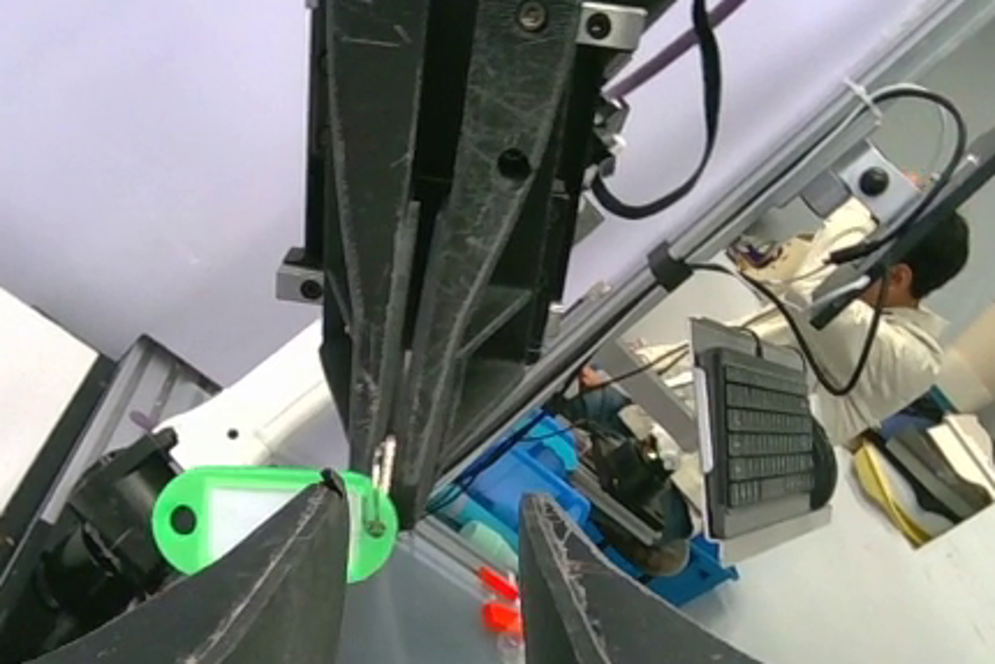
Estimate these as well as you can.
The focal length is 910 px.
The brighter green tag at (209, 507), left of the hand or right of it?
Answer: Left.
